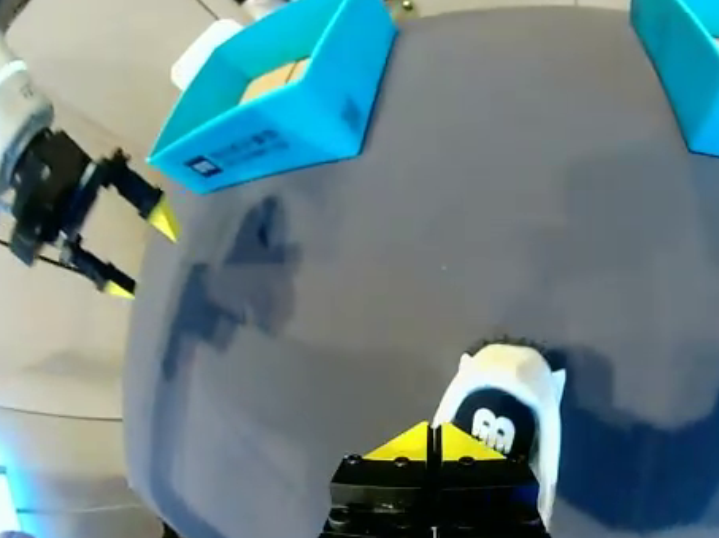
The surface at 161,180 closer than 100 centimetres to the lens?

Yes

Which sits in front relative to the camera, the surface at 345,115 or the surface at 583,388?

The surface at 583,388

Depth of the surface at 500,119 from the viewer?

34.0 centimetres

Could you tell me how far apart the surface at 600,453 and the surface at 583,388 really are?

6.4 centimetres

Give an estimate of the distance between the surface at 256,502 and the surface at 500,119.

57.0 centimetres

What's the camera's distance to the surface at 384,430?

30.0 centimetres

Please tell me the depth of the surface at 600,453 as seen from the camera.

19.8 centimetres

